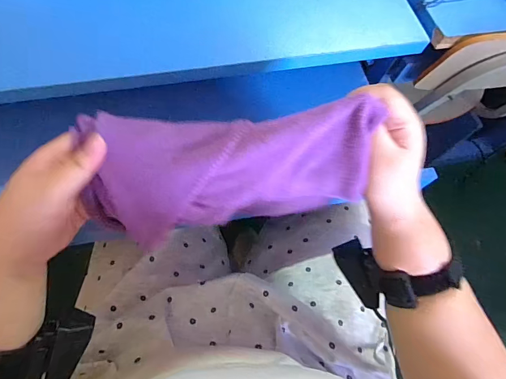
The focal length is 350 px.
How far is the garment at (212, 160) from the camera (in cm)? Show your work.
Opposite edges: (81, 192), (368, 172)
Physical size ≈ 23.9 cm
Size in the image = √((368 - 81)² + (192 - 172)²) = 288 px
Depth = focal length × physical size / size in the image = 350 × 23.9 / 288 = 29.0 cm
